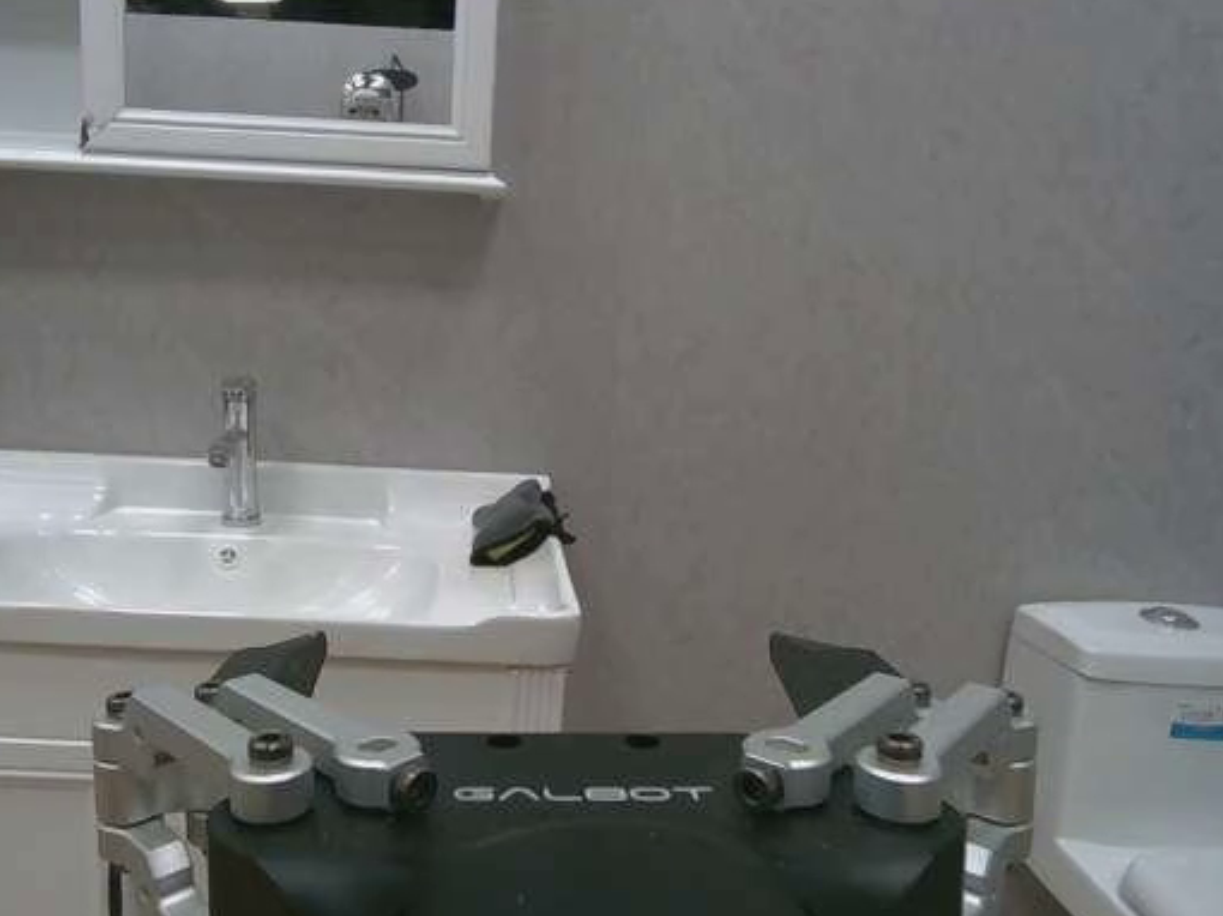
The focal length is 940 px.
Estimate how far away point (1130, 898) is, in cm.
107.8
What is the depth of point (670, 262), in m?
1.21
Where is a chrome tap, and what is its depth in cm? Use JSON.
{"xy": [236, 452], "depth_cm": 115.8}
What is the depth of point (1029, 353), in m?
1.23
